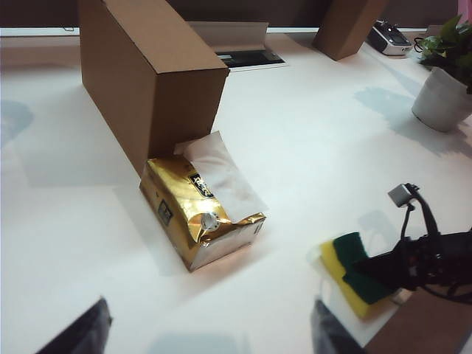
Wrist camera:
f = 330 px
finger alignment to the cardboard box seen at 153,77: Left 8cm, up 0cm.
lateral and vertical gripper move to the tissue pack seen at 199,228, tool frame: Left 4cm, down 15cm.
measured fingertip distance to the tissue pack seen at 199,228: 27cm.
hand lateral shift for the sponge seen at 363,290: Right 17cm.
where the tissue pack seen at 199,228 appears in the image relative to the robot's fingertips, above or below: Above.
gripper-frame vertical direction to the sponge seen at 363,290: Down.
